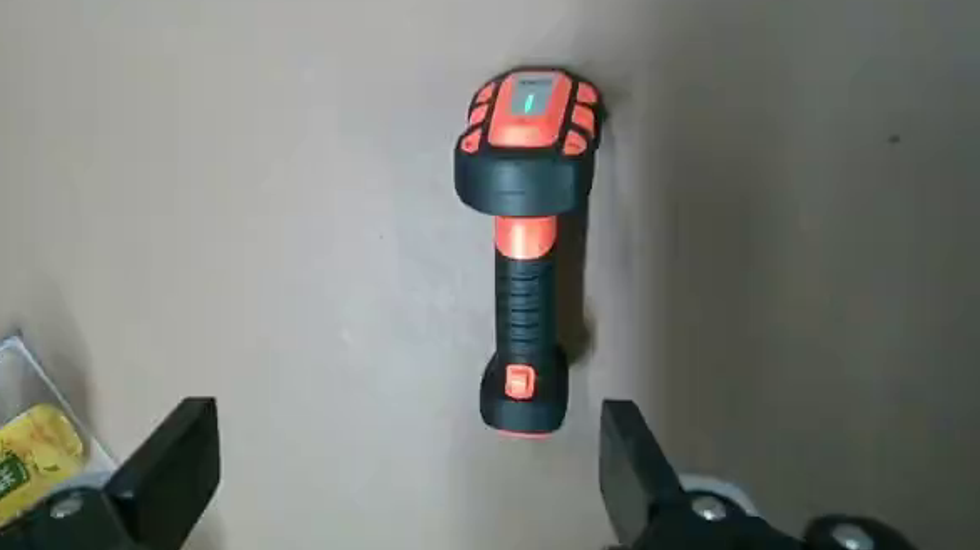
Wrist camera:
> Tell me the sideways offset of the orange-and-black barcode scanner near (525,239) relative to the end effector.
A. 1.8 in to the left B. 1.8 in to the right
B
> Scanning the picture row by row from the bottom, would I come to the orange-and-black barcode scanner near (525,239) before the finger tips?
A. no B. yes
A
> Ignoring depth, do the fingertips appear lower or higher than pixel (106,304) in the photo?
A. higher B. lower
B
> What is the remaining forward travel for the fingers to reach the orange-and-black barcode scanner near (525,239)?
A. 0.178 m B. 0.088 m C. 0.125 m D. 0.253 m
A
